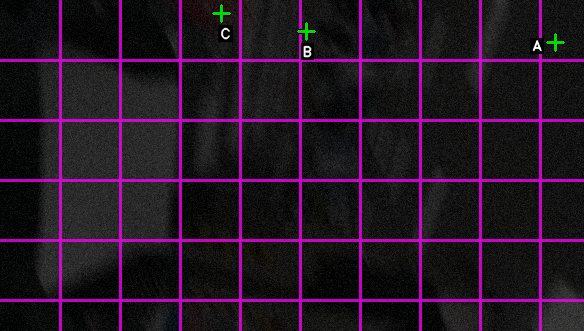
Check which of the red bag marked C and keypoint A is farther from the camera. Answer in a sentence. Keypoint A, it's more distant.
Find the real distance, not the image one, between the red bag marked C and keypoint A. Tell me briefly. Estimated: 320cm.
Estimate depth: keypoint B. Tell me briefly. Somewhere near 649cm.
